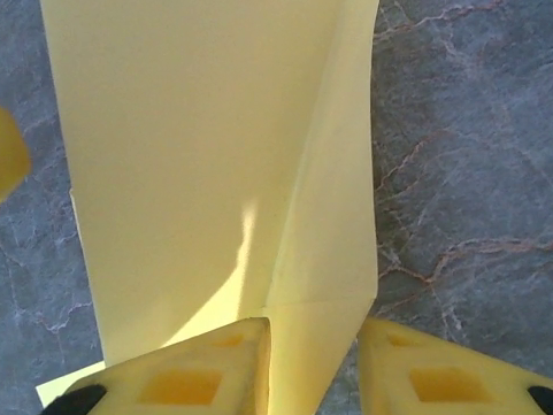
gripper approach offset of the yellow paper sheet at pixel (208, 22):
7.5 centimeters
the yellow paper sheet at pixel (208, 22) side relative to gripper (left/right):
left
